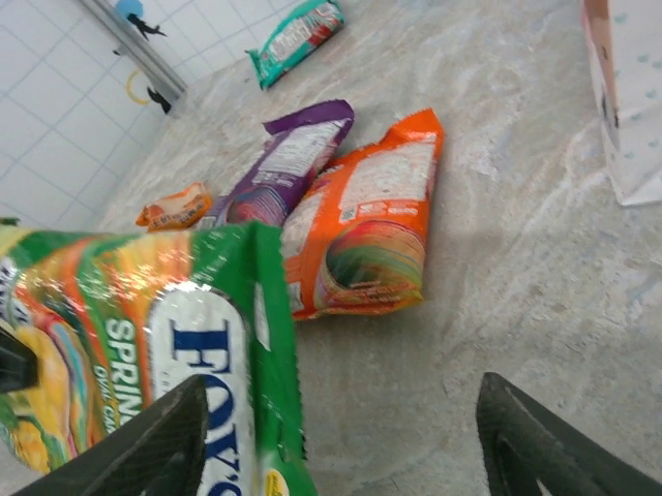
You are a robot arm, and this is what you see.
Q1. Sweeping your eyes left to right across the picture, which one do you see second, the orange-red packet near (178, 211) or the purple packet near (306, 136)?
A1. the purple packet

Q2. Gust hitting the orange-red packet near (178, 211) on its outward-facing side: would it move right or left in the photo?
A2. right

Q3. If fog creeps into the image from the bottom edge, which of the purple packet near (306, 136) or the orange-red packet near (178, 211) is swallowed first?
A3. the orange-red packet

